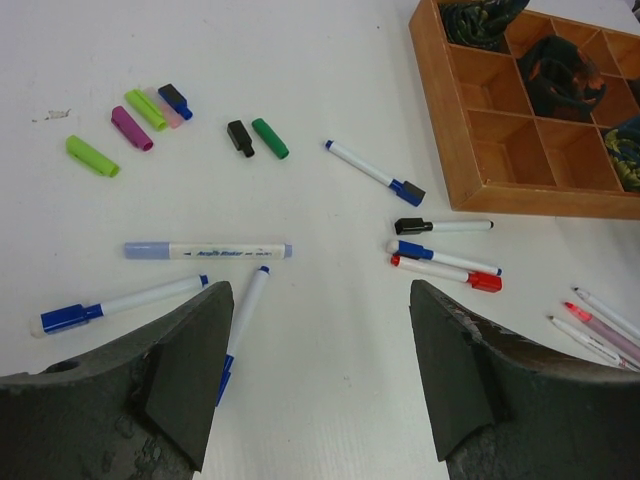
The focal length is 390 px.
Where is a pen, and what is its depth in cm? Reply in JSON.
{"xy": [52, 322], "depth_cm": 24.2}
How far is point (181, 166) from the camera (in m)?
0.321
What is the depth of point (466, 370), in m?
0.090
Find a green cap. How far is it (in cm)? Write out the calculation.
Pixel: (78, 149)
Opposite edges: (66, 140), (116, 174)
Size in the image = sqrt((116 - 66)^2 + (174 - 140)^2) = 60 px
True size: about 4.5 cm
Distance from the camera = focal length * true size / size in the image = 390 * 4.5 / 60 = 29.2 cm
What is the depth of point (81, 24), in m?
0.347
